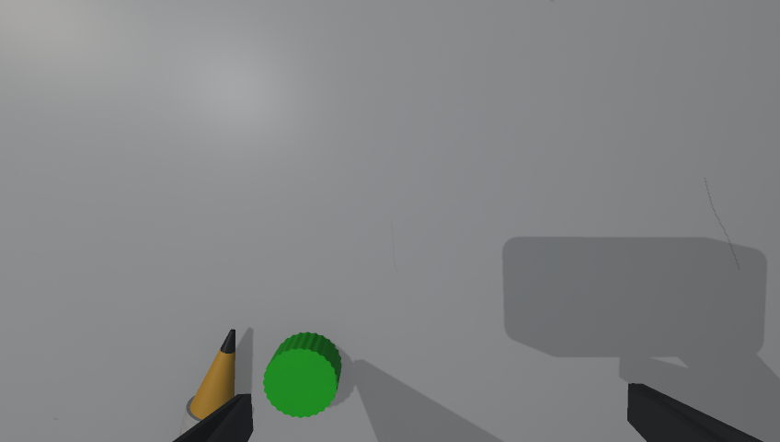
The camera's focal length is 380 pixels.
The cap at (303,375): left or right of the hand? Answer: left
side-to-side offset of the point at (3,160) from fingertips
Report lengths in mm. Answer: 147mm to the left
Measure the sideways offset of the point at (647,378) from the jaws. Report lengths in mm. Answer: 89mm to the right
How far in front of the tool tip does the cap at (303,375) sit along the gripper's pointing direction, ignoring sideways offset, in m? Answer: 0.041m
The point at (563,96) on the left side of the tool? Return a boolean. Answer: false
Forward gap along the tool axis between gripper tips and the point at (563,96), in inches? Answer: 2.0in
